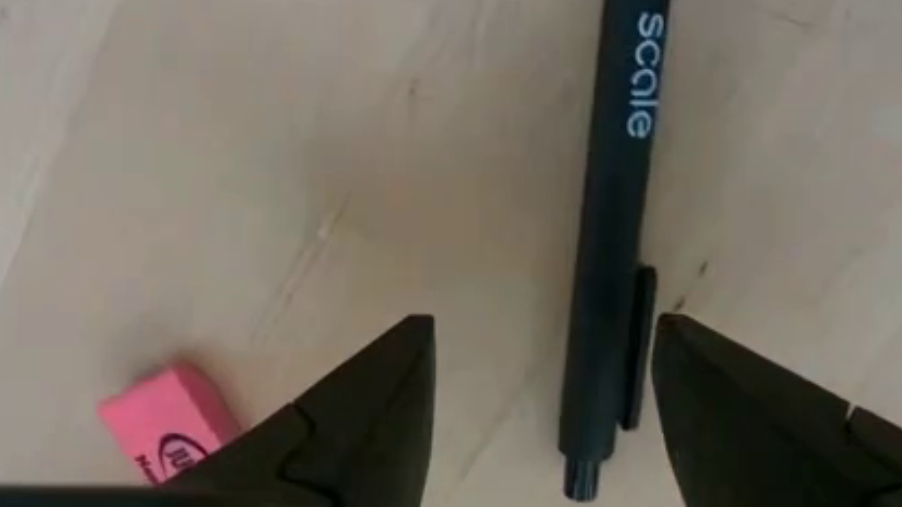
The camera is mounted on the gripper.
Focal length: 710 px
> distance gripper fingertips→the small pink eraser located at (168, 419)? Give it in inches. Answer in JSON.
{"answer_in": 2.8}
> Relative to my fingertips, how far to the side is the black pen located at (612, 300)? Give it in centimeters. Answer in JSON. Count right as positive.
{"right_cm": 1.5}
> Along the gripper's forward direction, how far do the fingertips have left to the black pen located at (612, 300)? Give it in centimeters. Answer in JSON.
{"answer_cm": 1.0}
